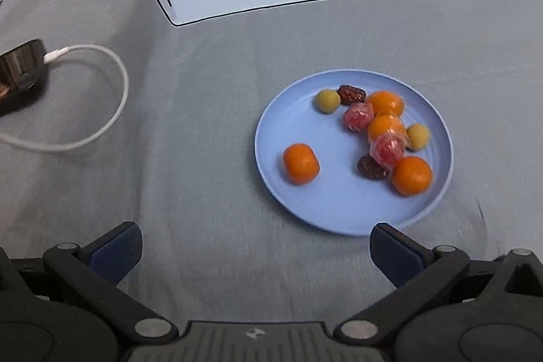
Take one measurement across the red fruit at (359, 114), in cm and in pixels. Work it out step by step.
Actual span ≈ 3.3 cm
Endpoints: (349, 129), (368, 103)
Span in the image = sqrt((368 - 349)^2 + (129 - 103)^2) = 32 px
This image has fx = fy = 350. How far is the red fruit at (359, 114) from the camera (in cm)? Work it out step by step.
Distance from the camera = focal length * actual span / span in the image = 350 * 3.3 / 32 = 36.1 cm
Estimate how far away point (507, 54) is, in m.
0.395
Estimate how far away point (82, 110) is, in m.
0.262
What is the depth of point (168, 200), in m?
0.342
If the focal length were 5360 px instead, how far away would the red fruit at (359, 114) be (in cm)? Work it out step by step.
Distance from the camera = focal length * actual span / span in the image = 5360 * 3.3 / 32 = 552.8 cm
